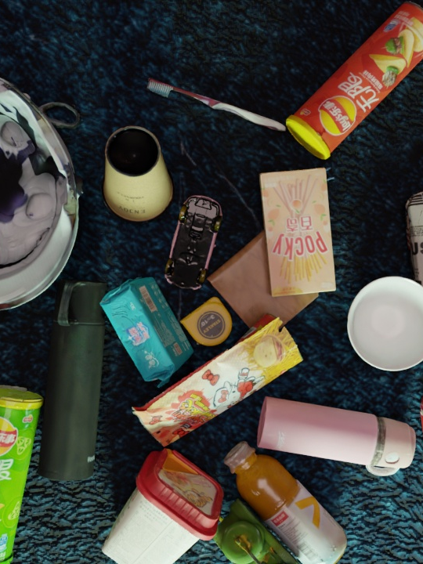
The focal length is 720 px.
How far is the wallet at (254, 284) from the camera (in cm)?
93.6
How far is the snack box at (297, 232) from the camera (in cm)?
91.2
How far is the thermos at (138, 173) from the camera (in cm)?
86.3
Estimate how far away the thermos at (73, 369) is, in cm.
88.2
